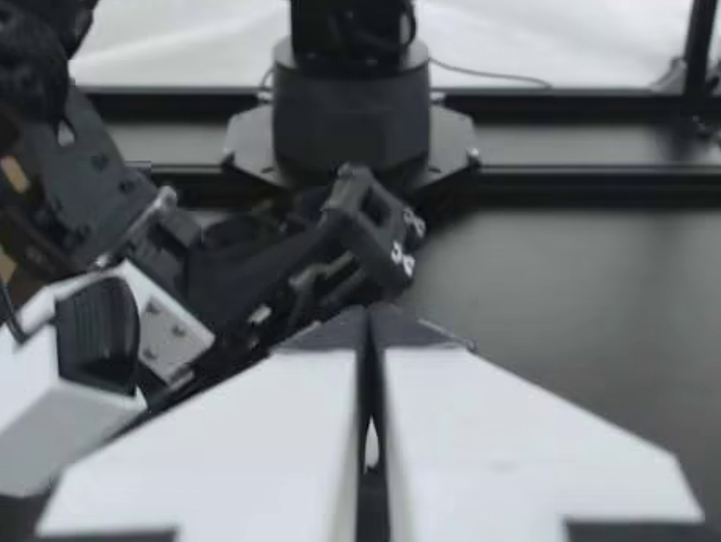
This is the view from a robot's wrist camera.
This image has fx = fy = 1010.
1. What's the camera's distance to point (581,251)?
696 millimetres
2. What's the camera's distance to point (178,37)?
1076 millimetres
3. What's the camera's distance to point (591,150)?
837 millimetres
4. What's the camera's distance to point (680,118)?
894 millimetres
